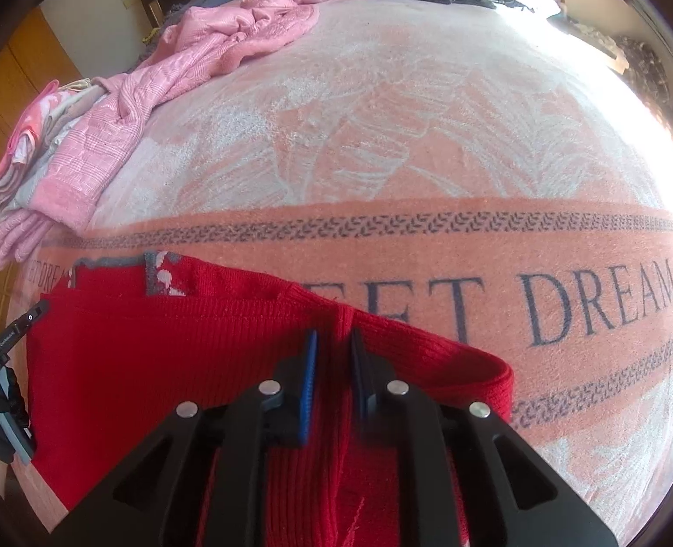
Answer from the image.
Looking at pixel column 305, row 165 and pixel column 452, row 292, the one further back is pixel column 305, row 165.
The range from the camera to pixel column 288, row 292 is five inches.
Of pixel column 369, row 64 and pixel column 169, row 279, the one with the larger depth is pixel column 369, row 64.
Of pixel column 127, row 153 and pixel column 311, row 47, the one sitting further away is pixel column 311, row 47.
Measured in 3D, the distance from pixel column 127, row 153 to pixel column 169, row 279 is ten inches.
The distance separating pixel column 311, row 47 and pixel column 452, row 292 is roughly fifteen inches.
